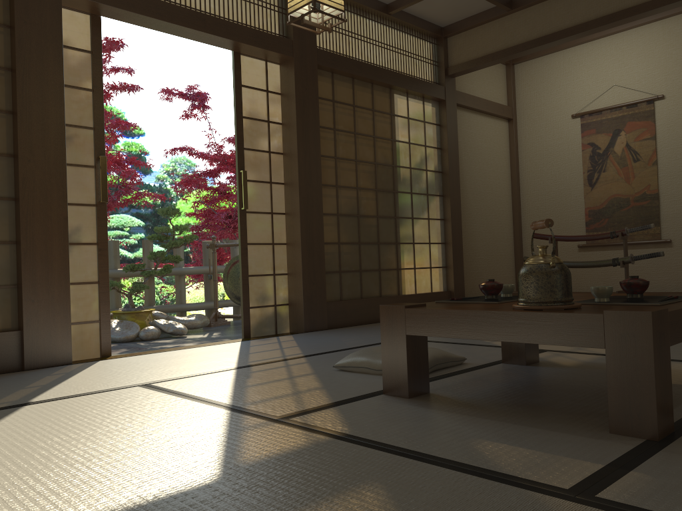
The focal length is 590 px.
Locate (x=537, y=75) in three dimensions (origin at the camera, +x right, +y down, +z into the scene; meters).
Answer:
(2.32, -2.13, 6.97)

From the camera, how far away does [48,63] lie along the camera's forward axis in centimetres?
346

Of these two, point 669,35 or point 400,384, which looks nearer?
point 400,384

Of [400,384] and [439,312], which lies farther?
[400,384]

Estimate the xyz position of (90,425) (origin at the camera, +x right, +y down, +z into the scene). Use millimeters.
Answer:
(-849, 578, 2006)

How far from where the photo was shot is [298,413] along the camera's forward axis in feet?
6.76

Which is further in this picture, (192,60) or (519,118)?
(192,60)

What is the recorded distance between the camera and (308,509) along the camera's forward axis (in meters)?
1.23

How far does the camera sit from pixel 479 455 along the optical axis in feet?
5.03

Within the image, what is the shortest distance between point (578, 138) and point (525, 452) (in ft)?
19.1

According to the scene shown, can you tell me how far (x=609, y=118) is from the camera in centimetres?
636

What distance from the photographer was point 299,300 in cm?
476

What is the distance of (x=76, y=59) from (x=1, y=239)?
127cm

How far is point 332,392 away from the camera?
7.85 ft

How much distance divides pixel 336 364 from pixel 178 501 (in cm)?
163

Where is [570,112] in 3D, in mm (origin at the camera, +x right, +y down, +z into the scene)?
(2598, -1618, 6688)

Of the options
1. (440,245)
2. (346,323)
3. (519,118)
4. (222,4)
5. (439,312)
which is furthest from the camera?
(519,118)

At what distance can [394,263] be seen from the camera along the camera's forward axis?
5648mm

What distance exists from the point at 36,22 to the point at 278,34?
191 centimetres

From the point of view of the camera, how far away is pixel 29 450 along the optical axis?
1.74 m

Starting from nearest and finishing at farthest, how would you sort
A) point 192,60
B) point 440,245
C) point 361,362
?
point 361,362 < point 440,245 < point 192,60

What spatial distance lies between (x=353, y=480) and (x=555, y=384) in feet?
4.24

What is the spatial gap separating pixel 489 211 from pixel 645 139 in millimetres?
1736
